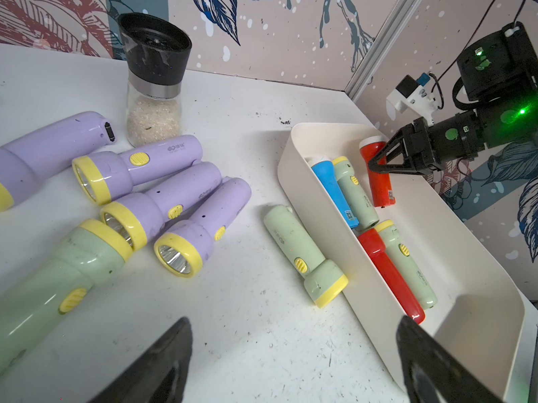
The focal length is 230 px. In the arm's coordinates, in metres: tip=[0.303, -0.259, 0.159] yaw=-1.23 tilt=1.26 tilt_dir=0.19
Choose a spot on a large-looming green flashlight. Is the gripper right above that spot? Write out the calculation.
Large-looming green flashlight: pixel (59, 279)
Spot straight below the gripper: (219, 376)
Offset right in the picture ≈ -0.127 m
Offset up in the picture ≈ 0.040 m
Picture right, in the arm's axes = (cos(yaw), sin(yaw)) = (cos(-1.23), sin(-1.23)) = (0.334, -0.942)
Picture up, in the arm's axes = (-sin(yaw), cos(yaw)) = (0.942, 0.334)
Move = offset right × picture right + offset up × picture up = -0.127 × (0.334, -0.942) + 0.040 × (0.942, 0.334) = (-0.005, 0.133) m
Target = tip + move = (0.303, -0.259) + (-0.005, 0.133) = (0.298, -0.126) m
Length of the move = √((-0.005)² + 0.133²) = 0.133 m
Lined up (within 0.02 m)? 0.133 ≥ 0.02, so no
